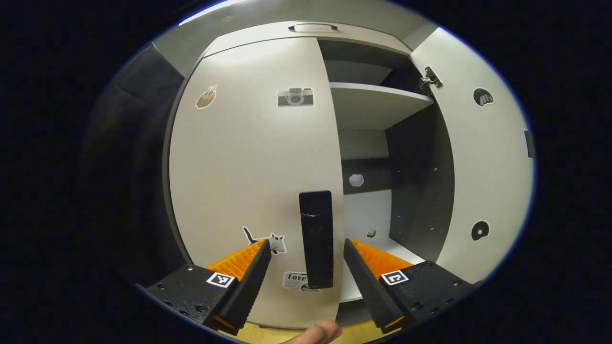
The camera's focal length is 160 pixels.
- 3D dist the spot at column 398, row 108 to the black handle at column 316, row 239: 35.4cm
- the black handle at column 316, row 239 depth from viewpoint: 14.1cm
- the spot at column 386, row 115 z distance from camera: 33.5cm
